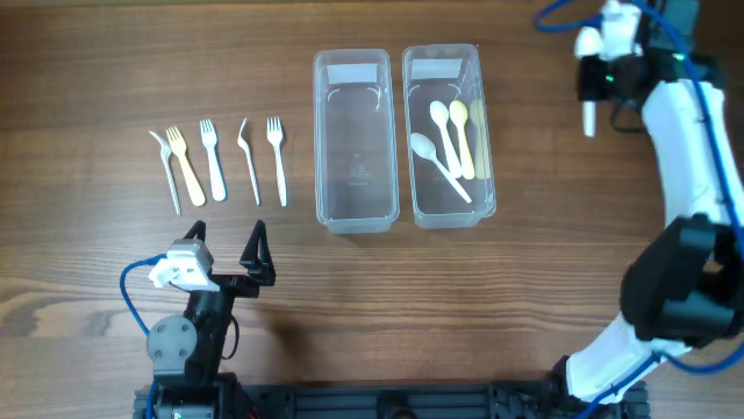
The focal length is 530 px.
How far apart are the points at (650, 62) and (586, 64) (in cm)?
16.4
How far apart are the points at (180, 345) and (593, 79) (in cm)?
64.4
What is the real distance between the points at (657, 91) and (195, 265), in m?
0.59
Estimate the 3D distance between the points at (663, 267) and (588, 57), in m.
0.38
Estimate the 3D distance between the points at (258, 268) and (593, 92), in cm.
52.7
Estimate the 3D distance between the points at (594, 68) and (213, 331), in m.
0.63
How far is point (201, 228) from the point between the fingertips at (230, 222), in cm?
4.8
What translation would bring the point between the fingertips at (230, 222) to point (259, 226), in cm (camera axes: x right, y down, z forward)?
4.6, 0.4, -2.6
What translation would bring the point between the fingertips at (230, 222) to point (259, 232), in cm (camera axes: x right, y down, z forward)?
4.7, 1.2, -2.9
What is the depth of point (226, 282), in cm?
67.2
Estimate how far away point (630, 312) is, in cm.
51.7
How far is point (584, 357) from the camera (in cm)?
66.1
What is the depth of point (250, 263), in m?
0.67
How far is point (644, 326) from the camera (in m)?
0.51
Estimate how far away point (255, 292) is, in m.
0.71
